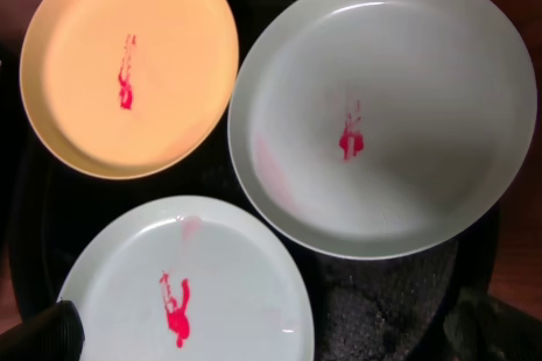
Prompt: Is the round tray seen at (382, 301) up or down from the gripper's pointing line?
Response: down

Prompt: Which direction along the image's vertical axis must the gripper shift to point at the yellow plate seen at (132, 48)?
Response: up

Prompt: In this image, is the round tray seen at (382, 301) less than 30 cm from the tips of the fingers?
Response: yes

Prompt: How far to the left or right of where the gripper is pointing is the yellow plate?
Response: left 10.5 cm

